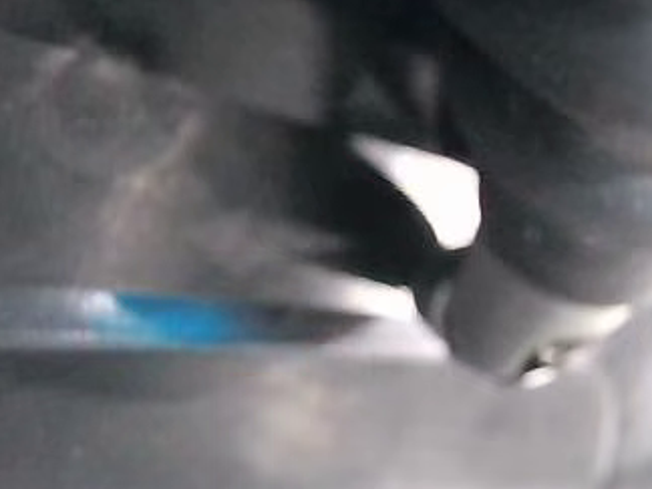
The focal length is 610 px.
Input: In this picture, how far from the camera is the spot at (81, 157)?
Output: 8.9 cm
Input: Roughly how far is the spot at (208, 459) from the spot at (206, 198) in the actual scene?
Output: 5.0 cm
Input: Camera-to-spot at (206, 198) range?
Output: 9.9 cm
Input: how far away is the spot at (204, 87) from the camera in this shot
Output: 9.3 cm
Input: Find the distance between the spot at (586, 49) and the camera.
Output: 5.8 cm
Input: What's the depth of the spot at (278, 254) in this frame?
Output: 10.7 cm
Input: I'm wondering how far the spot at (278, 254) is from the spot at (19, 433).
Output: 4.9 cm
